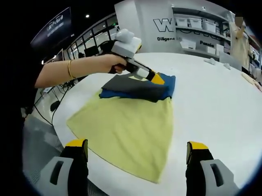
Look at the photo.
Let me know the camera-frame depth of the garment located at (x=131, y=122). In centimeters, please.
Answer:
22.6 centimeters
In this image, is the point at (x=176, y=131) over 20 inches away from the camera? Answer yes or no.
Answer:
No
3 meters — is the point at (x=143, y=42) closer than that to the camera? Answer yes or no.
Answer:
Yes
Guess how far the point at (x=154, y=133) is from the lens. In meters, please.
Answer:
0.189 meters
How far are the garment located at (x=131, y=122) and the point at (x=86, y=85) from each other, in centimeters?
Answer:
46.2 centimeters
